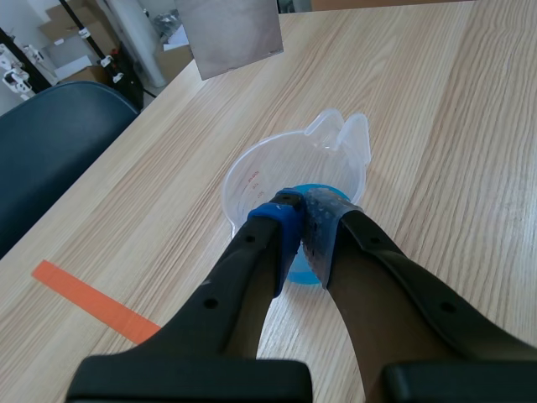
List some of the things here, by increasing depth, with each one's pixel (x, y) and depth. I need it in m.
orange tape strip: [135, 327], 0.272 m
dark blue chair: [49, 139], 0.468 m
cardboard box: [93, 73], 1.771 m
black tripod stand: [125, 81], 1.784 m
cardboard box: [61, 26], 1.883 m
cardboard box: [171, 62], 1.968 m

